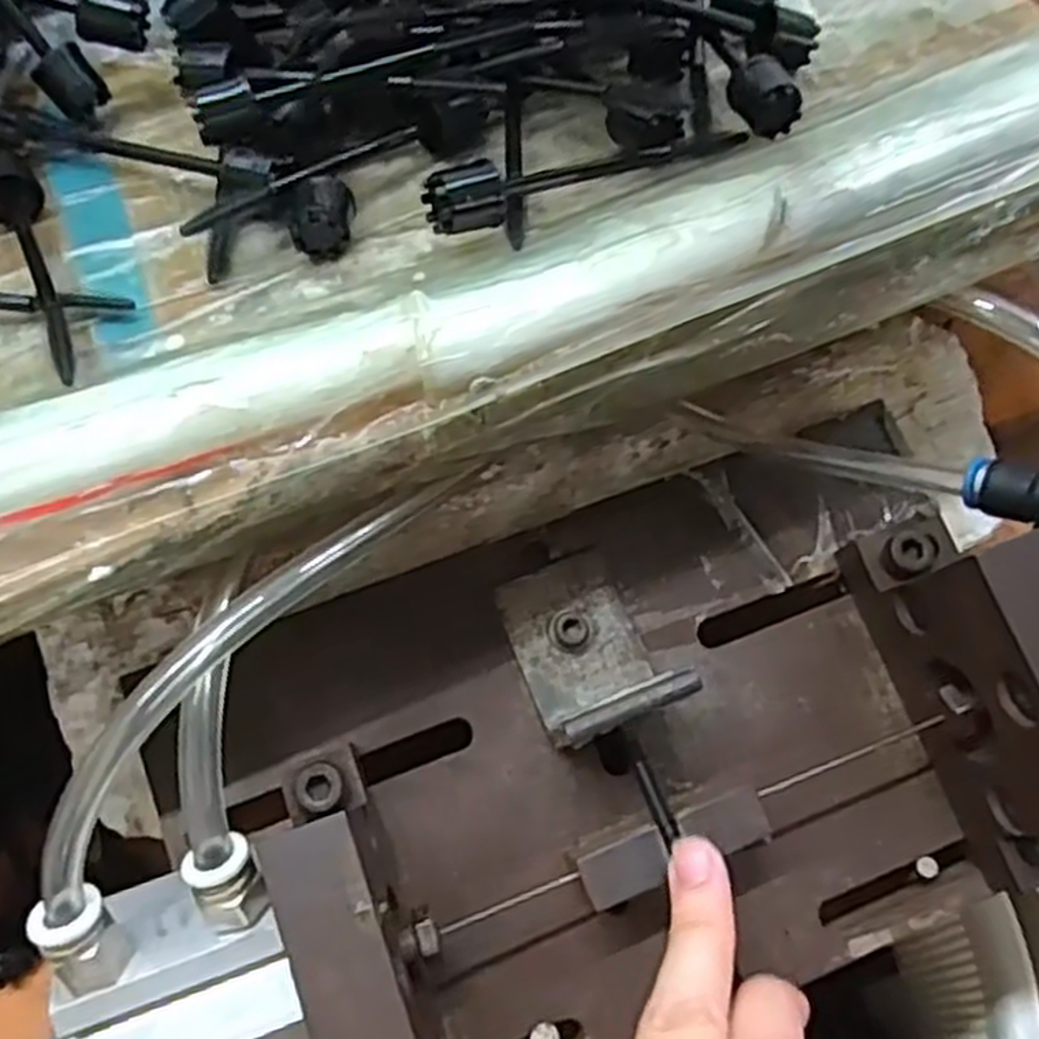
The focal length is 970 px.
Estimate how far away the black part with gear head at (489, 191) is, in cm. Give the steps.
Edges: (421, 196), (746, 141)
Physical size ≈ 8.0 cm
Apparent size = √((746 − 421)² + (196 − 141)²) = 330 px
Depth = focal length × physical size / apparent size = 970 × 8.0 / 330 = 23.5 cm
